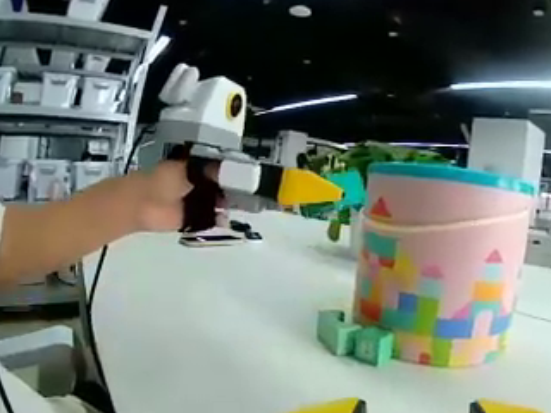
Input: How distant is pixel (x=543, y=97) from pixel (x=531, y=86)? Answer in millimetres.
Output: 695
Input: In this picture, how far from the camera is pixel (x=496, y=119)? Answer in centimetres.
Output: 439.7
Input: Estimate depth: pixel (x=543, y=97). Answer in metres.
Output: 3.690
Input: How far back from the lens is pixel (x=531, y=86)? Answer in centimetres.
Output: 328.9
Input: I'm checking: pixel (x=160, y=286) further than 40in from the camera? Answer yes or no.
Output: No
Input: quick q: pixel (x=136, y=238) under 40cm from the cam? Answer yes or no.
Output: No
